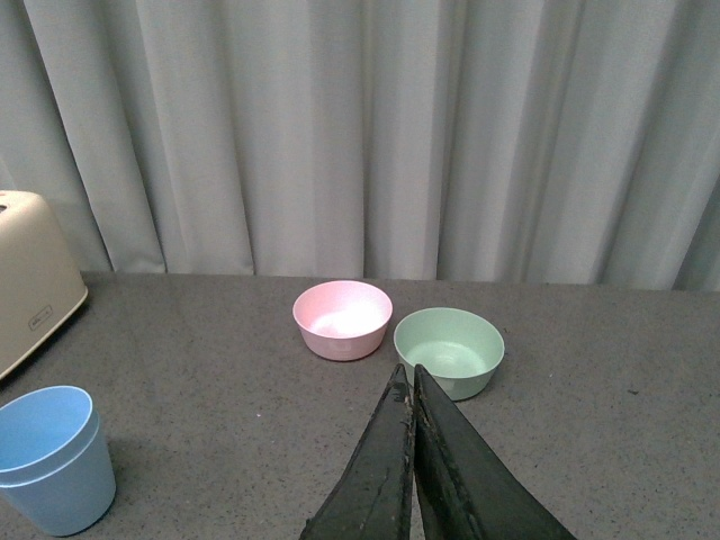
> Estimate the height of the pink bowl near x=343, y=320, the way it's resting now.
4.7 centimetres
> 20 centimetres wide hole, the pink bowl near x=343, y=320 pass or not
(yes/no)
yes
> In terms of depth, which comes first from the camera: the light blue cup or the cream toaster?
the light blue cup
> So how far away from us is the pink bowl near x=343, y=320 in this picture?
59.2 centimetres
